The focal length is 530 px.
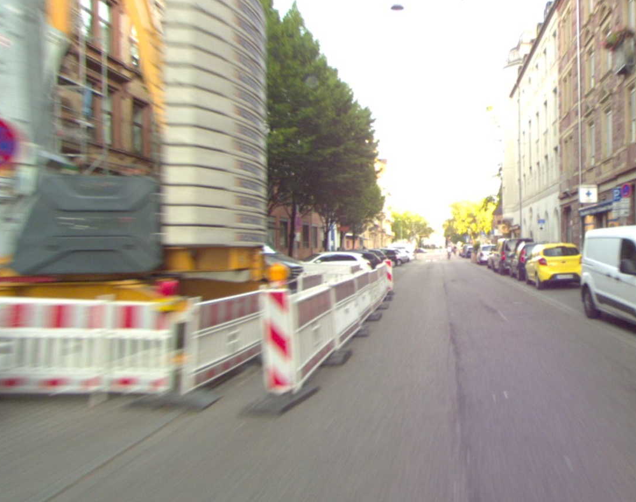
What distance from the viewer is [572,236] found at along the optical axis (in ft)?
82.9

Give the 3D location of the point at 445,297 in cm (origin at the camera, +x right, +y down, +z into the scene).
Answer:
(418, 152, 1658)

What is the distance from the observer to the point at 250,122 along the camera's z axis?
29.4 ft

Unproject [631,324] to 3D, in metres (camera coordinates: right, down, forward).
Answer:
(4.90, 1.16, 7.37)

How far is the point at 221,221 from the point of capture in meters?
8.29

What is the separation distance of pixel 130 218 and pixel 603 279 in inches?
298

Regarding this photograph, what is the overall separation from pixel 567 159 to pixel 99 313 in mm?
25345

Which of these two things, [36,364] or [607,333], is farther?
[36,364]

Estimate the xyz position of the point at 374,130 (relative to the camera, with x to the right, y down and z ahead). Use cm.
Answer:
(323, -636, 2835)

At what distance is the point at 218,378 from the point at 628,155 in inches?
671

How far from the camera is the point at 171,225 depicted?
7919 mm

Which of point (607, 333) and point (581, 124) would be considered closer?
point (607, 333)

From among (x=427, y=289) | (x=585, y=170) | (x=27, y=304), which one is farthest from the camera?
(x=585, y=170)

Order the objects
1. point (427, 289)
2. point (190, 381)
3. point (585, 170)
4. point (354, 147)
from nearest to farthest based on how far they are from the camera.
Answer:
point (190, 381) → point (427, 289) → point (585, 170) → point (354, 147)

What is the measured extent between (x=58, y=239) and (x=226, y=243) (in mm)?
2196

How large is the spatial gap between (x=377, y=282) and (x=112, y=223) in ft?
22.6

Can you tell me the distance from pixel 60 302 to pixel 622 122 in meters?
18.2

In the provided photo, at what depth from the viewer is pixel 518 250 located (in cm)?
2483

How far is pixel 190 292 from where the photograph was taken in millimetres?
10339

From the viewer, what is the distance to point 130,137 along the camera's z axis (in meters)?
25.0

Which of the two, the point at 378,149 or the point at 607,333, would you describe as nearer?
the point at 607,333

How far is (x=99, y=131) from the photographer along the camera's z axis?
23.2 m

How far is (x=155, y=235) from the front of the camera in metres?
8.48
